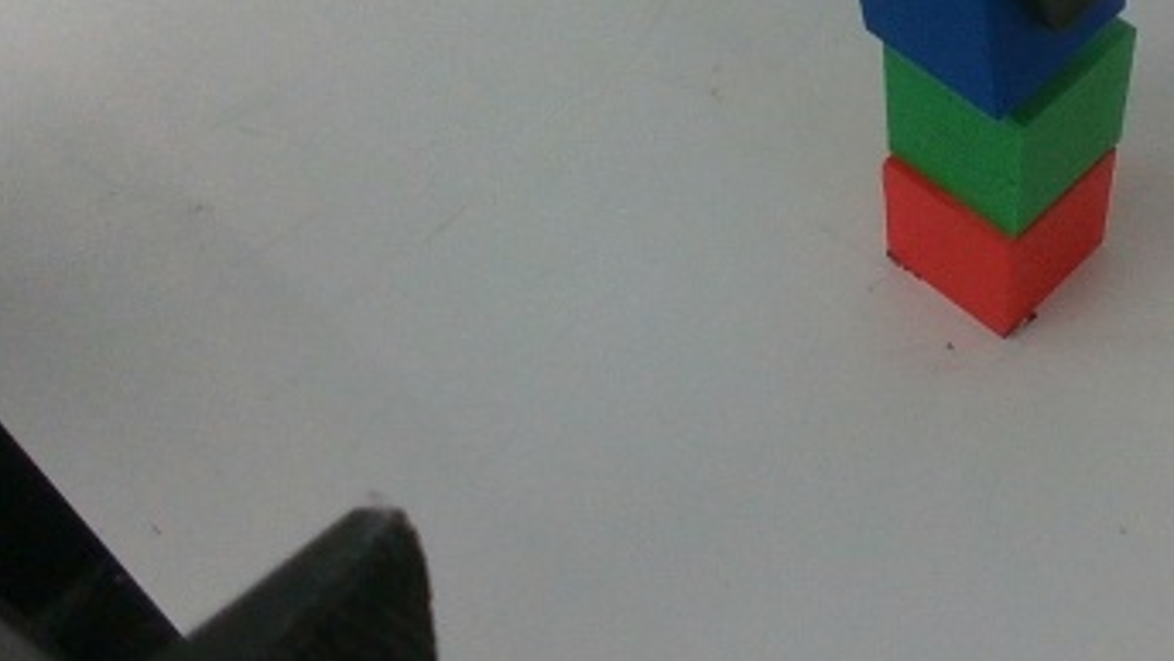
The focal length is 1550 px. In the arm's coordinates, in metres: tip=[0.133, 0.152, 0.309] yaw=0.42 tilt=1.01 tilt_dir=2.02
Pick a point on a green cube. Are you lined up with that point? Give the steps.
Green cube: at (1011, 162)
Going straight down, the gripper lands: below the picture
Offset right in the picture ≈ 0.034 m
Offset up in the picture ≈ 0.215 m
Picture right, in the arm's axes = (cos(yaw), sin(yaw)) = (cos(0.42), sin(0.42)) = (0.913, 0.408)
Picture up, in the arm's axes = (-sin(yaw), cos(yaw)) = (-0.408, 0.913)
Move = offset right × picture right + offset up × picture up = 0.034 × (0.913, 0.408) + 0.215 × (-0.408, 0.913) = (-0.057, 0.210) m
Goal = tip + move = (0.133, 0.152) + (-0.057, 0.210) = (0.076, 0.362) m
Distance to move = √((-0.057)² + 0.210²) = 0.218 m
Lined up (within 0.02 m)? 0.218 ≥ 0.02, so no
